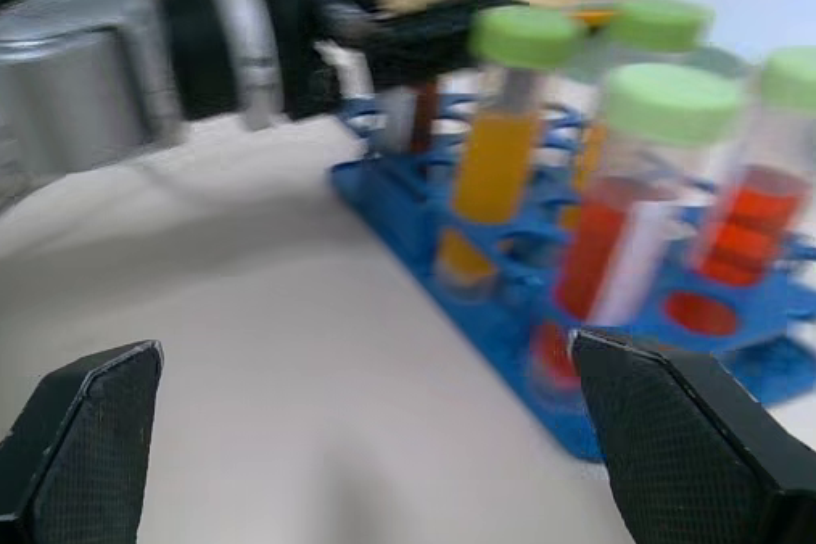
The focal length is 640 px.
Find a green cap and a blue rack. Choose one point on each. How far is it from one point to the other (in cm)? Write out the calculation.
Green cap: pixel (525, 37), depth ≈ 20.3 cm
Blue rack: pixel (404, 205), depth ≈ 28.3 cm
Offset in the image plane ≈ 4.5 cm
Depth offset = 28.3 − 20.3 = 8.0 cm
Straight-line distance = √(offset in the image plane² + depth offset²) = √(4.5² + 8.0²) = 9.2 cm
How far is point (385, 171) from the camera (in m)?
0.301
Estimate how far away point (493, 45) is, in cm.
20.8
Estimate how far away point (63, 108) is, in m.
0.215
